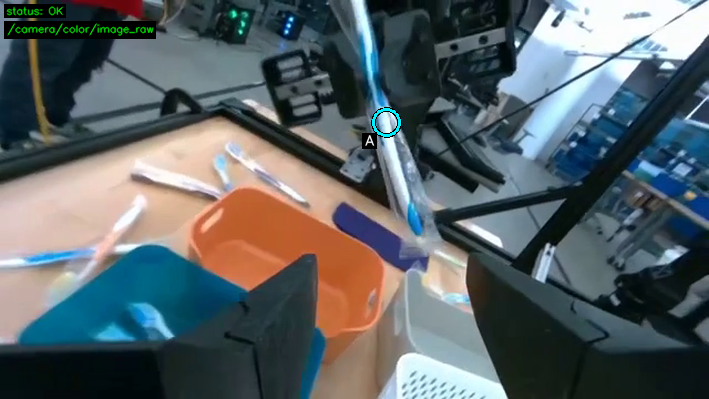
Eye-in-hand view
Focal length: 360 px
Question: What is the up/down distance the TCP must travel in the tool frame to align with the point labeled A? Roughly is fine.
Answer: Up 3 centimeters

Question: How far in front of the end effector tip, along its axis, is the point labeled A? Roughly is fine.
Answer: 10 centimeters

